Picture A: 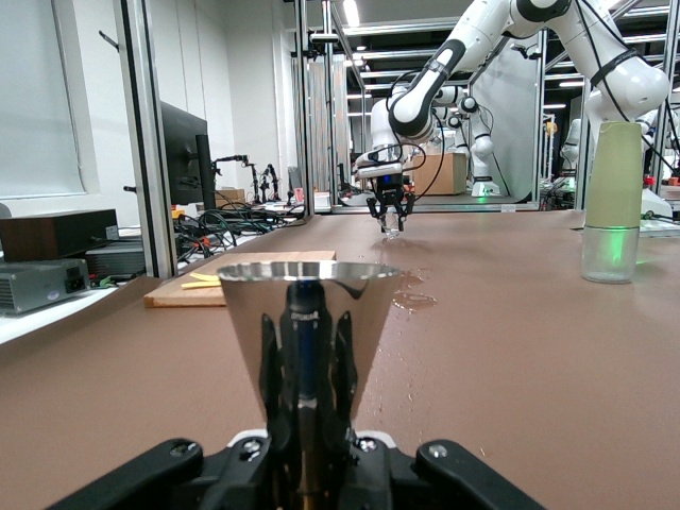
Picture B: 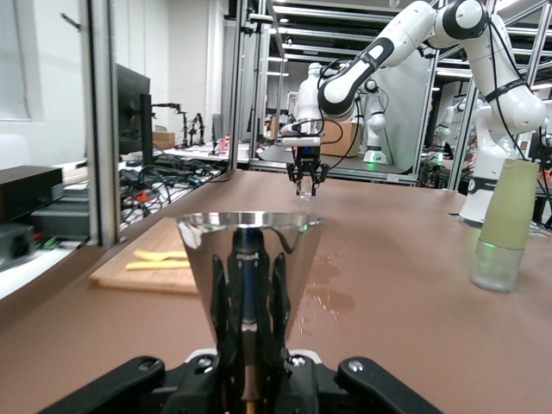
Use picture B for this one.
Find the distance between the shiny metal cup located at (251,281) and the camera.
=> 0.10 m
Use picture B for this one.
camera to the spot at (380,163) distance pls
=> 2.88 m
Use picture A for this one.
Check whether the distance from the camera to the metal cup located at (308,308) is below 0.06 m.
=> No
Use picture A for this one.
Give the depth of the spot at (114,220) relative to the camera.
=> 0.86 m
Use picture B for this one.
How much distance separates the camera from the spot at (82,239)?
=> 0.65 m
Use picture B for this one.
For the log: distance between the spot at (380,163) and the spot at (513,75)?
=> 1.98 m
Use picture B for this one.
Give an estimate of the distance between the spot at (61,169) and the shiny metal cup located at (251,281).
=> 0.82 m
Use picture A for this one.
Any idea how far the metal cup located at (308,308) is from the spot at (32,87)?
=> 3.37 m
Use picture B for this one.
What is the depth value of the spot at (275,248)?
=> 0.10 m
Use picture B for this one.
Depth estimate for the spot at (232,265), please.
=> 0.10 m
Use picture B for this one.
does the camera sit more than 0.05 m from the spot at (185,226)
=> Yes
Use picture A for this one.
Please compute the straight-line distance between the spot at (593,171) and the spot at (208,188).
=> 1.16 m
